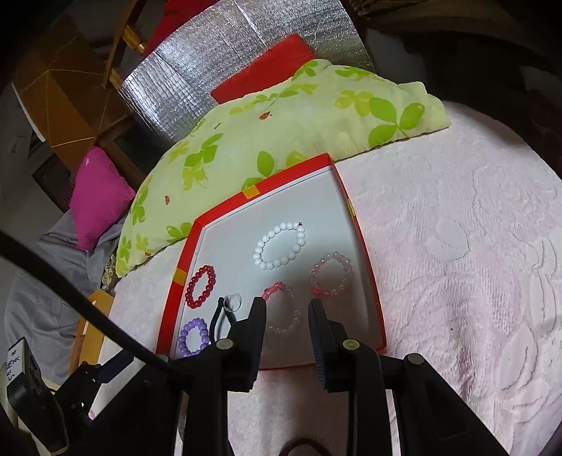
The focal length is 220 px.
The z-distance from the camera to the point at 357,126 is 26.8 cm.
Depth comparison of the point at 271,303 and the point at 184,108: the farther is the point at 184,108.
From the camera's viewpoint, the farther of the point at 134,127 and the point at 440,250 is the point at 134,127.
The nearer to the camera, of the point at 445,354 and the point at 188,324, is the point at 445,354.
